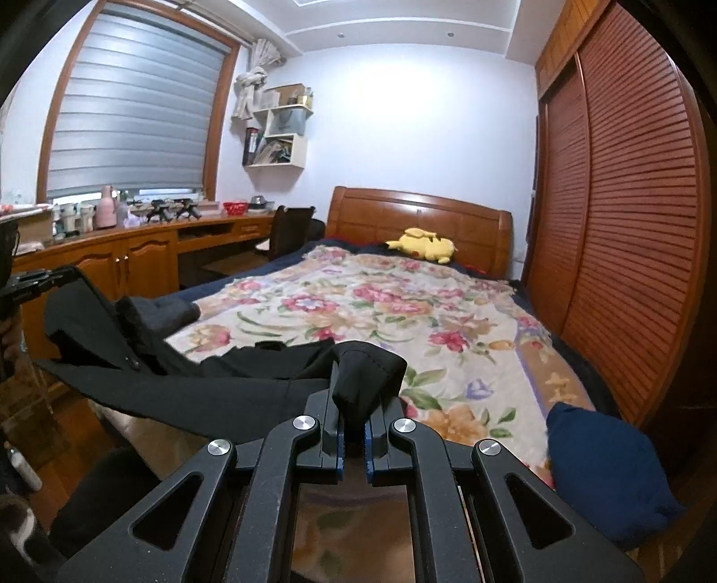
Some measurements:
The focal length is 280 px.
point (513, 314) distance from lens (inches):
37.7
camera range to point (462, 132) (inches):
69.9
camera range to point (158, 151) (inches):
56.0
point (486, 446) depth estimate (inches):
2.5
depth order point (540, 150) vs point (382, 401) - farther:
point (540, 150)
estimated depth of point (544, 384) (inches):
21.4
